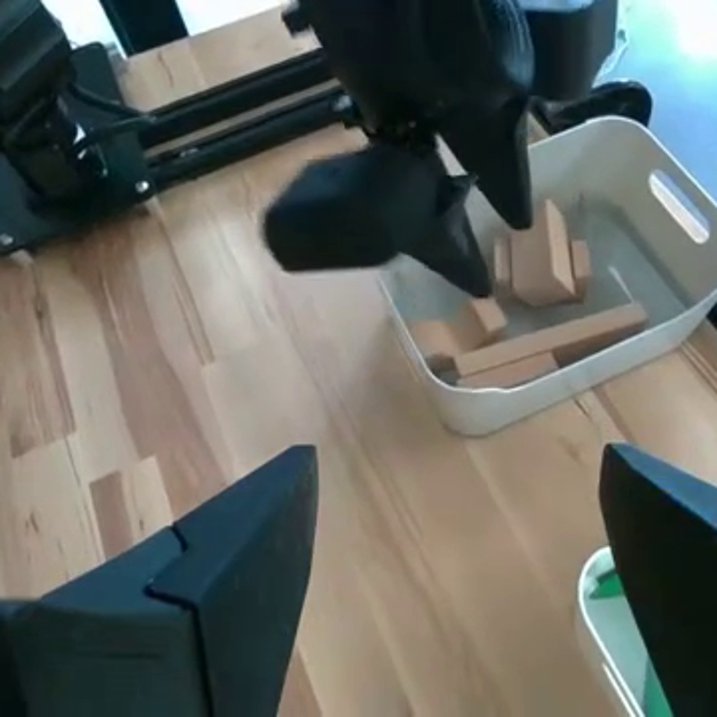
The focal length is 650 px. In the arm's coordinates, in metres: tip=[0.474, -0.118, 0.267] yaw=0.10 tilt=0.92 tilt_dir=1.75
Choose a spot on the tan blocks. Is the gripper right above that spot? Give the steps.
Tan blocks: at (538, 267)
Where the gripper would land: (478, 668)
Error right in the image ≈ 0.050 m
Error up in the image ≈ 0.221 m
Image right, in the arm's axes = (cos(yaw), sin(yaw)) = (cos(0.10), sin(0.10)) = (0.995, 0.100)
Image up, in the arm's axes = (-sin(yaw), cos(yaw)) = (-0.100, 0.995)
Move = error right * image right + error up * image up = 0.050 * (0.995, 0.100) + 0.221 * (-0.100, 0.995) = (0.028, 0.225) m
Goal = tip + move = (0.474, -0.118) + (0.028, 0.225) = (0.502, 0.107) m
Length of the move = sqrt(0.028^2 + 0.225^2) = 0.227 m
Lined up (within 0.02 m)? 0.227 >= 0.02, so no
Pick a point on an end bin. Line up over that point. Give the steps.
End bin: at (694, 236)
Where the gripper would land: (478, 668)
Error right in the image ≈ 0.145 m
Error up in the image ≈ 0.232 m
Image right, in the arm's axes = (cos(yaw), sin(yaw)) = (cos(0.10), sin(0.10)) = (0.995, 0.100)
Image up, in the arm's axes = (-sin(yaw), cos(yaw)) = (-0.100, 0.995)
Move = error right * image right + error up * image up = 0.145 * (0.995, 0.100) + 0.232 * (-0.100, 0.995) = (0.121, 0.245) m
Goal = tip + move = (0.474, -0.118) + (0.121, 0.245) = (0.595, 0.127) m
Length of the move = sqrt(0.121^2 + 0.245^2) = 0.273 m
Lined up already (within 0.02 m)? 0.273 >= 0.02, so no
